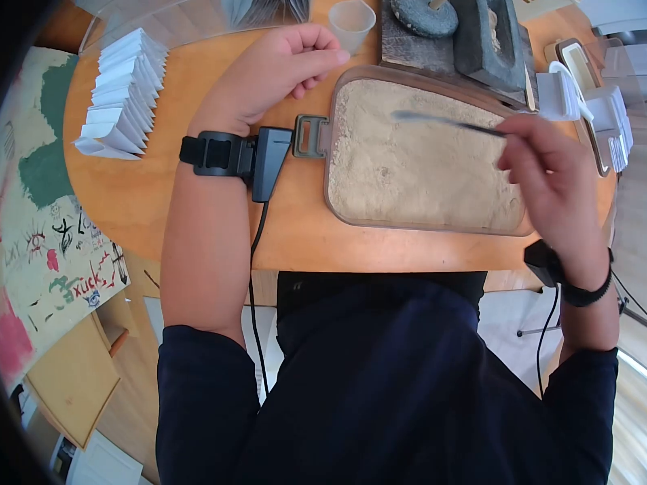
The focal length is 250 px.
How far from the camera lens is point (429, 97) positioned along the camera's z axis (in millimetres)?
226

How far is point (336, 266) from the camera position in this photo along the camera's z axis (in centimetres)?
28.0

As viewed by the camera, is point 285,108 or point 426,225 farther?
point 426,225

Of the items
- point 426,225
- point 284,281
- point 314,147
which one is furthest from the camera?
point 284,281

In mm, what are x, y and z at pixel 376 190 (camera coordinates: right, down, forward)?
(55, -55, 254)

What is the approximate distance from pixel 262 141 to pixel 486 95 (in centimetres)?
26.4

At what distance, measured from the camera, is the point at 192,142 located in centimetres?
17.1

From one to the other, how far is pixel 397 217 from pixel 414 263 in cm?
6.7

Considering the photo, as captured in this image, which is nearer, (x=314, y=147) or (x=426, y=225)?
(x=314, y=147)

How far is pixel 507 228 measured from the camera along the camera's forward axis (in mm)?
268

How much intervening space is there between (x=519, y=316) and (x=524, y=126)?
4.997 ft

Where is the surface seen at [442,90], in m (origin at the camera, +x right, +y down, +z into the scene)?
(0.128, -0.175, 0.220)

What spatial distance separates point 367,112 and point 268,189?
12.7 centimetres

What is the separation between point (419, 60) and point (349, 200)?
0.168m

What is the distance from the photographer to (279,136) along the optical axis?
20.2cm

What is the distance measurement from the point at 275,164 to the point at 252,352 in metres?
0.262

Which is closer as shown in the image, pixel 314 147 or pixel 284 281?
pixel 314 147

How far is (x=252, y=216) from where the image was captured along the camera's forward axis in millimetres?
256

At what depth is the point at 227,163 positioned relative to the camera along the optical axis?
0.610ft

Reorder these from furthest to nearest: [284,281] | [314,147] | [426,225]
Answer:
[284,281] → [426,225] → [314,147]

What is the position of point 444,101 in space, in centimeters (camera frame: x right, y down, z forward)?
(13.2, -16.4, 22.7)

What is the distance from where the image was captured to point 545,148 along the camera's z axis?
0.352ft

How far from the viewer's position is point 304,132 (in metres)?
0.207
